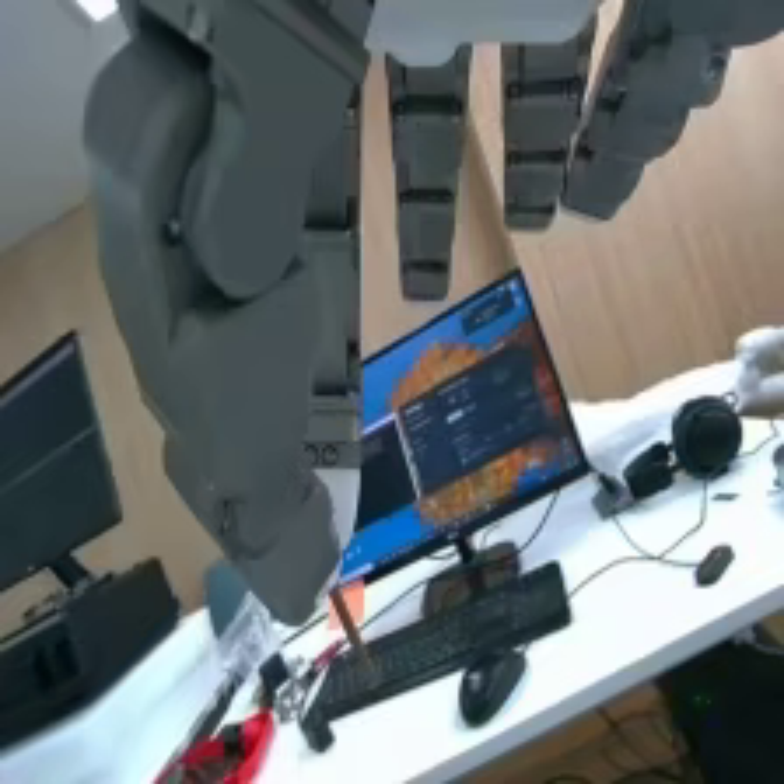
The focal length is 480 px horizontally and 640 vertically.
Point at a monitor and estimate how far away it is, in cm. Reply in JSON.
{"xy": [467, 421], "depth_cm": 93.7}
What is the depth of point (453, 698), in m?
0.650
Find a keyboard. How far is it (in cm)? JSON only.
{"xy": [533, 607], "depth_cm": 71.9}
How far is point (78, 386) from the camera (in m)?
0.999
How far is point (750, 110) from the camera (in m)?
2.418
